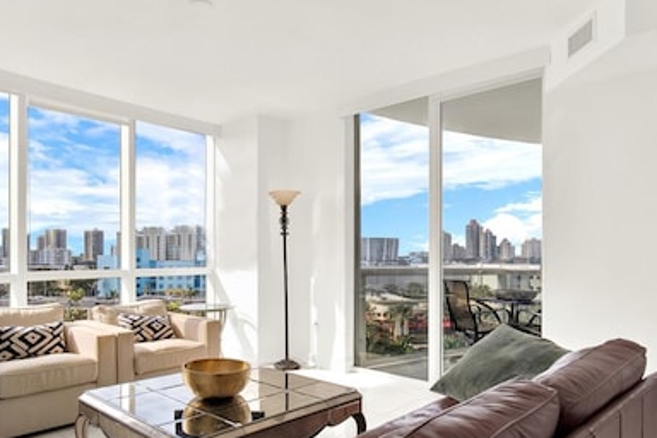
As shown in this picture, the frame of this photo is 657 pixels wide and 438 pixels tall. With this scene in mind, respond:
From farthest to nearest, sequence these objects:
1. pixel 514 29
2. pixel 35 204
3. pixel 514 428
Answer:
pixel 35 204, pixel 514 29, pixel 514 428

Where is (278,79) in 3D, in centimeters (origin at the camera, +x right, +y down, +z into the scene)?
(-41, -111, 437)

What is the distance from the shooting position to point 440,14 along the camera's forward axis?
328 cm

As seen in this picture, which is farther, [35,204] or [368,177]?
[368,177]

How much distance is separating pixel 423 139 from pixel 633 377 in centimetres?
318

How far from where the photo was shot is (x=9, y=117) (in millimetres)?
4218

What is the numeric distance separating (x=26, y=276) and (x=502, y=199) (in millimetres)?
3792

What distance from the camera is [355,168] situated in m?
5.21

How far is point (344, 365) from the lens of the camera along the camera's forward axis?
4961 mm

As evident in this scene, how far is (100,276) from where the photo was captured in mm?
4673

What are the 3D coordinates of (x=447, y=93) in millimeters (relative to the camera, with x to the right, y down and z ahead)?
(958, -1013, 4468)

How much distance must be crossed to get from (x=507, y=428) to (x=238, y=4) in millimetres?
2715

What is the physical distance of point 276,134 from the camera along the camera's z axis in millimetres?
5566

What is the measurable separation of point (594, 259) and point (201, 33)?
2955 millimetres

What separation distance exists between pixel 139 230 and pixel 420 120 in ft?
9.12

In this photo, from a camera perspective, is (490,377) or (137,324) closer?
(490,377)

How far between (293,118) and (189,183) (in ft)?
4.20

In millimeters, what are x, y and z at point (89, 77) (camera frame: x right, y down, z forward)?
(-1881, -1103, 4212)

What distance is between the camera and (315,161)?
5396mm

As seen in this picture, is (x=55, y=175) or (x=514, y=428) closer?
(x=514, y=428)

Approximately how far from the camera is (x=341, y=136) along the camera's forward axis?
5.18 m

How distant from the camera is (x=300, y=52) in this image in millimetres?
3816

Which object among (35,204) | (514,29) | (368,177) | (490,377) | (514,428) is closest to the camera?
(514,428)
